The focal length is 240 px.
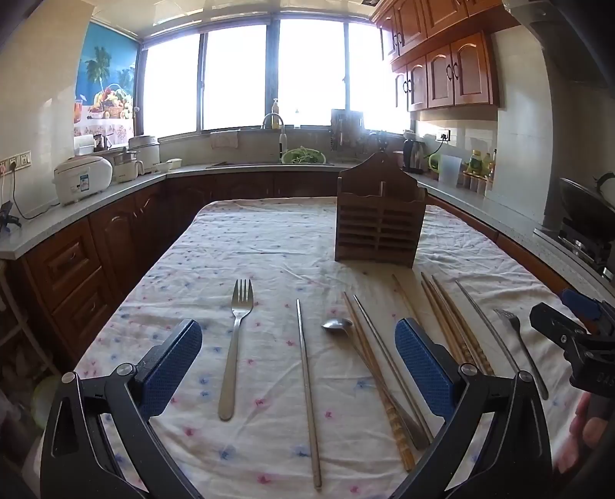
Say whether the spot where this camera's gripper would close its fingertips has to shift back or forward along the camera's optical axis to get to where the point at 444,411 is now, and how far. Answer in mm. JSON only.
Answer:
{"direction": "back", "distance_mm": 77}

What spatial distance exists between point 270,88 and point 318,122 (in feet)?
1.75

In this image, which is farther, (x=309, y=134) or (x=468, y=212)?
(x=309, y=134)

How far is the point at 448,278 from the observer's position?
0.34 metres

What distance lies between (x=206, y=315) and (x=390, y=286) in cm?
25.7

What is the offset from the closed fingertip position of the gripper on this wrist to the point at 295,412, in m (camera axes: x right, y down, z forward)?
(0.000, 0.097, 0.032)

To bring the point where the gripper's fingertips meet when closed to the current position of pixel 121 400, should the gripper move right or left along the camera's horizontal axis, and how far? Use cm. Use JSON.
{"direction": "left", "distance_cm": 5.1}

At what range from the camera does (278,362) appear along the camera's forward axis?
212 millimetres

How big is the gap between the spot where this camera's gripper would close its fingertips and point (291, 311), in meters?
0.15

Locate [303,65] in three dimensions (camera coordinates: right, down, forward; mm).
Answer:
(68, -1654, 1625)

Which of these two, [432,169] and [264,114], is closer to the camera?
[432,169]

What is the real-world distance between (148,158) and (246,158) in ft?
2.58

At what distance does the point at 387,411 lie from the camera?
0.16 m

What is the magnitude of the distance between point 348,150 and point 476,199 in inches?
43.32

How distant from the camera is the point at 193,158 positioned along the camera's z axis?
1776 millimetres

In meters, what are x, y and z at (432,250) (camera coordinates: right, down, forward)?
(0.289, -0.004, 0.442)

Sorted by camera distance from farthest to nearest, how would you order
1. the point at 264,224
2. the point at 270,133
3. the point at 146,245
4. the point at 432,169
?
the point at 270,133
the point at 146,245
the point at 432,169
the point at 264,224

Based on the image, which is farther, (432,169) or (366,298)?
(432,169)

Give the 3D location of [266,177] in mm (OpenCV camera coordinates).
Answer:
(-175, -438, 1350)

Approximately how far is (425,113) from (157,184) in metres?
1.93

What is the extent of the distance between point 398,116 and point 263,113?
1.23 meters

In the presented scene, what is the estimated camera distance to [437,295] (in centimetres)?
30.0

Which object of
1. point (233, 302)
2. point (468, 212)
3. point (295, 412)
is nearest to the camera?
point (295, 412)

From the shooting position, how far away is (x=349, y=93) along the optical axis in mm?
1730

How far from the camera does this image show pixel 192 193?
1.37 m

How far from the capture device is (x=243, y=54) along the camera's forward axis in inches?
61.37

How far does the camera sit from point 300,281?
341 mm
